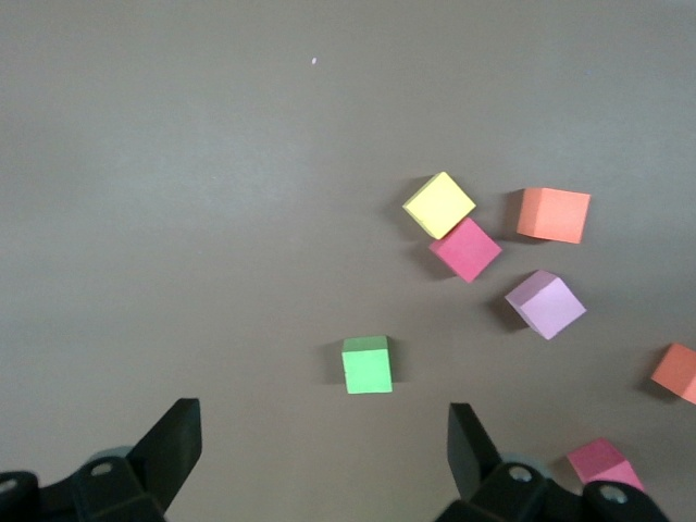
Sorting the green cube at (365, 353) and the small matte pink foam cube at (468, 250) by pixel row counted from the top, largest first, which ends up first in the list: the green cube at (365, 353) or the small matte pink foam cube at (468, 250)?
the green cube

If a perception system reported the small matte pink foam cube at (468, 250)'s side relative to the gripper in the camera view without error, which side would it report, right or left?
right

